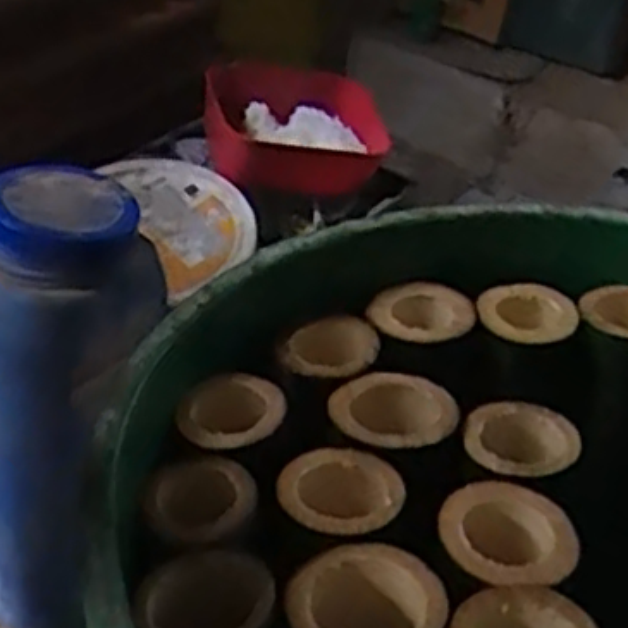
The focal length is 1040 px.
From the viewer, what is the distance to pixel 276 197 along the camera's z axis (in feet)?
3.882

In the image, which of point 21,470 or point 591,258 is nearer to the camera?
point 591,258

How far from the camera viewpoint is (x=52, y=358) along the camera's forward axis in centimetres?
77.4

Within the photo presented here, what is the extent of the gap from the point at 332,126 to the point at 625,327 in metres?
0.673

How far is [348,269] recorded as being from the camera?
69.0 centimetres

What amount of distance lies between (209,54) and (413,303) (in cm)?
72.2

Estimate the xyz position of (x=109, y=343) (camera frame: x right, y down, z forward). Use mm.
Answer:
(-155, 22, 779)

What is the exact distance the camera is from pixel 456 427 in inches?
21.59

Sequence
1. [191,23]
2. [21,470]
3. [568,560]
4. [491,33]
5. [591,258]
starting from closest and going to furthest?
[568,560]
[591,258]
[21,470]
[191,23]
[491,33]

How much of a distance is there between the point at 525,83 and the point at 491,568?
1.863 meters

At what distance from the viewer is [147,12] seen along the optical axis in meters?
1.312

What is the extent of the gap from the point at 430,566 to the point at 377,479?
0.187 ft

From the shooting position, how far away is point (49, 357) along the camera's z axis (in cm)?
77.4

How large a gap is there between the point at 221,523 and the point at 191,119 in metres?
0.862

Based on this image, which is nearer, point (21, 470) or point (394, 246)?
point (394, 246)

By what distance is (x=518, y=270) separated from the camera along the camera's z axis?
2.265 feet

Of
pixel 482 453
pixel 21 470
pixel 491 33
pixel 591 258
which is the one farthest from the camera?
pixel 491 33

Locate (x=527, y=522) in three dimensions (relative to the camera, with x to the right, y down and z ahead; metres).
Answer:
(0.102, 0.100, 0.513)

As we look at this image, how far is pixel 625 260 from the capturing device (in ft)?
2.144

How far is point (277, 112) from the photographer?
1259 millimetres

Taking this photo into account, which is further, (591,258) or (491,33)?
(491,33)

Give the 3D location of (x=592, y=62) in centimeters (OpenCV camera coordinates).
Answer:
(58.5, -52.9, 221.0)

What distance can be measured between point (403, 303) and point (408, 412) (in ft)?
0.328
